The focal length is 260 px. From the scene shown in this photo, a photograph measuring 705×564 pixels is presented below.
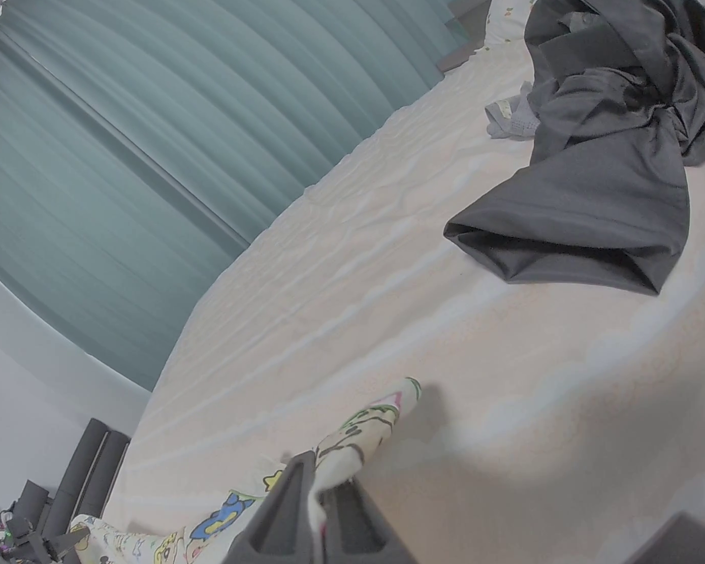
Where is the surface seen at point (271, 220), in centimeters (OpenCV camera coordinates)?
(-39.4, -31.3, 126.6)

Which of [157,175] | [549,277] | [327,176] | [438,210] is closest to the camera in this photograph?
[549,277]

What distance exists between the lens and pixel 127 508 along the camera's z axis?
0.257 meters

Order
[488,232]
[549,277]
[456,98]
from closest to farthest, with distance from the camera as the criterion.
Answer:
[549,277] → [488,232] → [456,98]

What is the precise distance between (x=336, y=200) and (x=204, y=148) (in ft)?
2.977

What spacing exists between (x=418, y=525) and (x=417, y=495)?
1.4 centimetres

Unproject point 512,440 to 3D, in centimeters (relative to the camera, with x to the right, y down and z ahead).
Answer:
(7.4, 6.7, 9.7)

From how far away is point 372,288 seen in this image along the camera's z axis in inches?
10.12

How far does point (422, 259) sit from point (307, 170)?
43.45 inches

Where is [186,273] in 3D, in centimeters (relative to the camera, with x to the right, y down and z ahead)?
(-93.4, -7.2, 131.0)

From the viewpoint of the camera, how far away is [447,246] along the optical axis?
223mm

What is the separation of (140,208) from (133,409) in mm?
1623

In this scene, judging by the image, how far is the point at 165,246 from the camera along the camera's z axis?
1.213 meters

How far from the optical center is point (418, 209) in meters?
0.297

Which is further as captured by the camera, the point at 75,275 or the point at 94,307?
the point at 94,307

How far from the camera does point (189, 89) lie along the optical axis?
89.3cm

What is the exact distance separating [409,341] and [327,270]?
0.645 ft

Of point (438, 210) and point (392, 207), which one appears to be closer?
point (438, 210)

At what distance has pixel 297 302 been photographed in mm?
349

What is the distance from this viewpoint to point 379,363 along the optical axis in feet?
0.596

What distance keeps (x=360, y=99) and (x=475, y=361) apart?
4.171ft

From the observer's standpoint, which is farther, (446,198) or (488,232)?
(446,198)

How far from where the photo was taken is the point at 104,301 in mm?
1273
